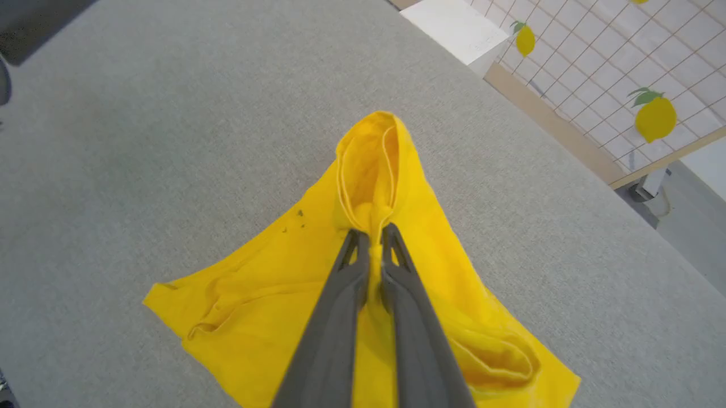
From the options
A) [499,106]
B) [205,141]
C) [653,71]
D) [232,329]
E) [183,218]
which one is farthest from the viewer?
[653,71]

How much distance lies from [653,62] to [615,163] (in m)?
0.25

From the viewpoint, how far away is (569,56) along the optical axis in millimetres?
619

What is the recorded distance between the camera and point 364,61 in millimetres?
292

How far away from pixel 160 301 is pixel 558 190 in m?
0.34

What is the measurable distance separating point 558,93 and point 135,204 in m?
0.86

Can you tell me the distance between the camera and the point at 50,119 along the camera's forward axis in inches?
9.08

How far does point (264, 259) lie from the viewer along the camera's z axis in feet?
0.60

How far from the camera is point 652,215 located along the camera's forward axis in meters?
0.71

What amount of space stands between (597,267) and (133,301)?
0.36 m

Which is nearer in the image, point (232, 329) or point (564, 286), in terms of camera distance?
point (232, 329)

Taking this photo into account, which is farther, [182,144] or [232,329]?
[182,144]

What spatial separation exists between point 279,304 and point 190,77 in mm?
226

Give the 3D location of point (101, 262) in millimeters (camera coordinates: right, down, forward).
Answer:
(-187, 42, 193)

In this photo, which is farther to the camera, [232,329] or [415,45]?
[415,45]

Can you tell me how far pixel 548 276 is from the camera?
0.731 feet

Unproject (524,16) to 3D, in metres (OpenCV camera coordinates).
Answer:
(0.376, -0.437, 0.637)

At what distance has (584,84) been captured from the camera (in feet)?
2.06

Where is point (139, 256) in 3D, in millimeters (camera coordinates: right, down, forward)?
(-160, 39, 195)

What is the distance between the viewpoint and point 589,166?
73.0 cm

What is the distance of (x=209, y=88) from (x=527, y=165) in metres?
0.31

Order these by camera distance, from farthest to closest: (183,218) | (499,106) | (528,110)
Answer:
(528,110)
(499,106)
(183,218)

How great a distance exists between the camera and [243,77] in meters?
0.26
